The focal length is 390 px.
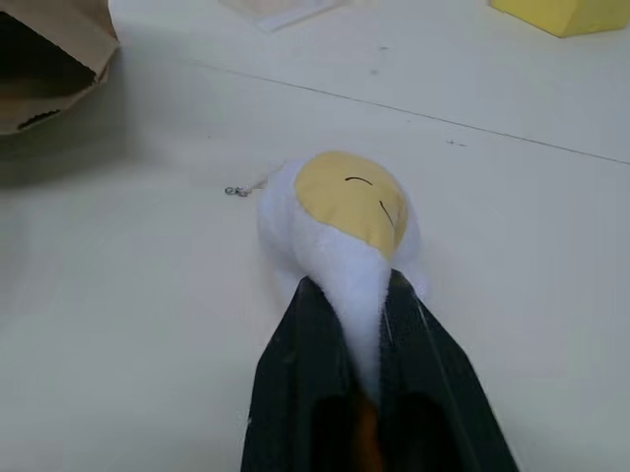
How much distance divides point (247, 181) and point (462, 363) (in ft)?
0.443

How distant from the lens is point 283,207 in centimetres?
9.7

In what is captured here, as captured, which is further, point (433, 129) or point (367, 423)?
point (433, 129)

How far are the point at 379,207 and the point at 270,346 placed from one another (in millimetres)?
39

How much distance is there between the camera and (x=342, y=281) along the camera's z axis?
0.073 meters

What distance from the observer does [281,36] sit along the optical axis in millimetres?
287

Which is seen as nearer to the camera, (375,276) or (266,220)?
(375,276)

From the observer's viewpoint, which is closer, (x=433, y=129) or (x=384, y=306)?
(x=384, y=306)

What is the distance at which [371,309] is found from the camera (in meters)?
0.070

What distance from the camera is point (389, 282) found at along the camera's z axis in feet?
0.246

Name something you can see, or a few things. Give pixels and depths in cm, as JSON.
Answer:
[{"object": "white egg toy", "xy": [339, 211], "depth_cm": 8.2}]

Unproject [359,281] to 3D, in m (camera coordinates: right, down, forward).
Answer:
(0.009, 0.008, 0.072)

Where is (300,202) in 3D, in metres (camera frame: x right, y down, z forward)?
(-0.002, -0.008, 0.089)

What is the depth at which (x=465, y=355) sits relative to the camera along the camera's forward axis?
6.4 centimetres

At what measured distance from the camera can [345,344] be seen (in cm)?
6.6

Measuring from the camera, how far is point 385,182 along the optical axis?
9.8 cm

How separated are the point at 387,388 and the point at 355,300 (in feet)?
0.053
